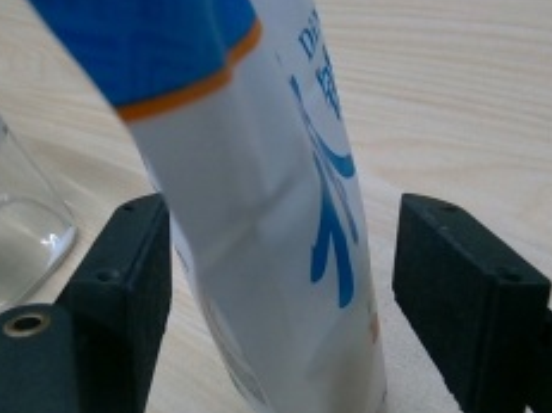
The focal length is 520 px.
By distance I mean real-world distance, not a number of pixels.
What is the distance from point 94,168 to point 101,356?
22.2 cm

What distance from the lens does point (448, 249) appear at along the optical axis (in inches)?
3.33

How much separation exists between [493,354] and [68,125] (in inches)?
11.51

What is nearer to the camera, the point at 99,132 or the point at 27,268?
the point at 27,268

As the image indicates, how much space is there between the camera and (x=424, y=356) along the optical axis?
177 millimetres

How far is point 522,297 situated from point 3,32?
464 mm

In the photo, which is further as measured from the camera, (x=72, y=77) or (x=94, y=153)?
(x=72, y=77)

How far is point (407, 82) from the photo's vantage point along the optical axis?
27.2 cm

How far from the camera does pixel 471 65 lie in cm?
27.1

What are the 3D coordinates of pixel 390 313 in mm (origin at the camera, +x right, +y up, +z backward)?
(41, -38, -189)

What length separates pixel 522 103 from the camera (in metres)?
0.25

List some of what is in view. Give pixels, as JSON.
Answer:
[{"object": "pouch", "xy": [261, 153]}]

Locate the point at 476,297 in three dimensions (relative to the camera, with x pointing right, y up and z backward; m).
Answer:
(0.029, -0.013, -0.077)

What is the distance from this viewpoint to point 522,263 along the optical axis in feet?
0.25

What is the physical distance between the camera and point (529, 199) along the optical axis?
21.0cm

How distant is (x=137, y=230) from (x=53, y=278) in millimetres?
166

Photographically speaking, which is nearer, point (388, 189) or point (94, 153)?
point (388, 189)

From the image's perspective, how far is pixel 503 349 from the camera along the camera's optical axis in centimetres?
7.5
